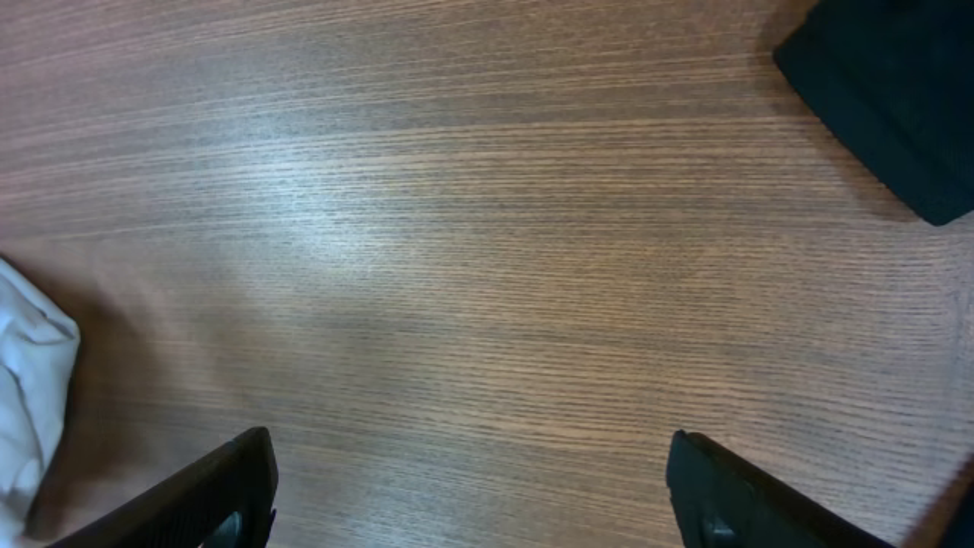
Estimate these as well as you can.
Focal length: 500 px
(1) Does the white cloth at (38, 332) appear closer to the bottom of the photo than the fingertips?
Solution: no
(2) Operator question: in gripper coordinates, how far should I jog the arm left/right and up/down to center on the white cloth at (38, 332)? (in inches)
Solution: left 11 in and down 4 in
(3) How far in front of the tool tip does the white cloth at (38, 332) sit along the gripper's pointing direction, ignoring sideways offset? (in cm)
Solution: 19 cm
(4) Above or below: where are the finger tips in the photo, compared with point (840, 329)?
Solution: below
